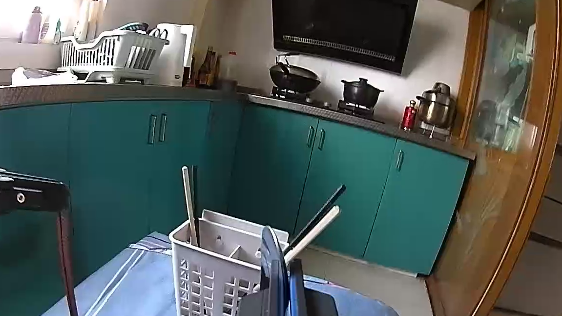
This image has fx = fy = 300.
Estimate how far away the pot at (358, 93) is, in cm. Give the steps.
True span: about 21.2 cm
Edges: (343, 88), (379, 96)
Apparent span = sqrt((379 - 343)^2 + (96 - 88)^2) = 37 px
Depth = focal length * true span / apparent span = 300 * 21.2 / 37 = 171.9 cm
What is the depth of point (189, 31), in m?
1.01
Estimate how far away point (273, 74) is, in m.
1.72
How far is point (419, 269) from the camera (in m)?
1.60
